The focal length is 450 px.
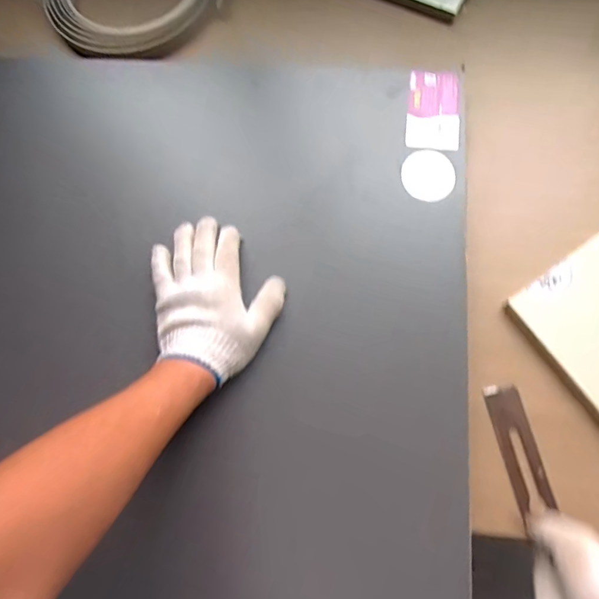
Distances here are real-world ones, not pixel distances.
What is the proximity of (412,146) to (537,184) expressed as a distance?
0.559 ft

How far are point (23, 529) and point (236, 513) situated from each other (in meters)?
0.247

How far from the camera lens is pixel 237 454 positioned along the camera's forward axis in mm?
501

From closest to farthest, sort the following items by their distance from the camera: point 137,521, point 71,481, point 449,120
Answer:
1. point 71,481
2. point 137,521
3. point 449,120

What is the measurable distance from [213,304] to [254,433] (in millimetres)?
155

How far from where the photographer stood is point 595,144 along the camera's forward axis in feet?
1.833

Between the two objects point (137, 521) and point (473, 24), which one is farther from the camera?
point (473, 24)

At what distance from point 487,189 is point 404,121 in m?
0.134

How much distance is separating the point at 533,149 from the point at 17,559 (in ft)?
2.122

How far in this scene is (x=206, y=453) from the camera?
0.488 m

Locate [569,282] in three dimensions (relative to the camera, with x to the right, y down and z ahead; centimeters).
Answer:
(30.5, -1.9, 49.8)

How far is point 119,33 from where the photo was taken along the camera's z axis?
668 millimetres

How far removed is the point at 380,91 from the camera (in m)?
0.553

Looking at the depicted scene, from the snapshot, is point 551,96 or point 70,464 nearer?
point 70,464

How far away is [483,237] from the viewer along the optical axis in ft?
1.772

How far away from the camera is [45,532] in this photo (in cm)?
29.7

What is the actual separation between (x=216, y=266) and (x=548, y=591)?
0.417 meters

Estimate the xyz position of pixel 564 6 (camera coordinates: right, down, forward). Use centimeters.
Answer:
(39.1, -43.1, 63.8)

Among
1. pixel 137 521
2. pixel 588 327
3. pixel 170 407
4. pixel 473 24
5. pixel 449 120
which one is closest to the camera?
pixel 170 407

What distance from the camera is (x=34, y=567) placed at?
28.7cm

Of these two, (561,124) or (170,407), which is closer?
(170,407)

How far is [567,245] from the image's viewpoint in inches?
20.97

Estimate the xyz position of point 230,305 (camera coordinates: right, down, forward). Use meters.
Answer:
(-0.069, 0.006, 0.466)
